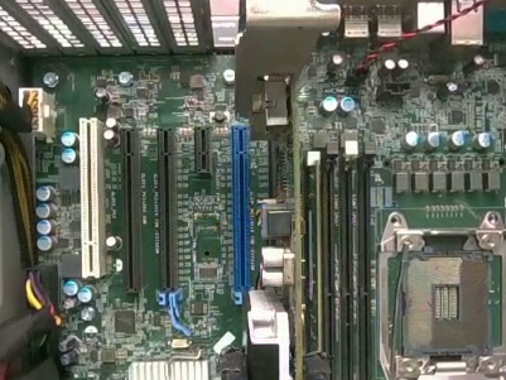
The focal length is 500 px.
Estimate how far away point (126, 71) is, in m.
0.278
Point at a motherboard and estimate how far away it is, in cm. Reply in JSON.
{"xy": [155, 327], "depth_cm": 27.9}
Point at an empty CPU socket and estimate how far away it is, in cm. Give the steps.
Location: (444, 302)
Edges: (443, 224), (448, 369)
Size in pixels = √((448 − 443)² + (369 − 224)²) = 145 px
Physical size ≈ 8.2 cm
Depth = focal length × physical size ÷ size in pixels = 500 × 8.2 ÷ 145 = 28.3 cm
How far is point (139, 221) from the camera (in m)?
0.277
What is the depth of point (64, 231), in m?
0.276
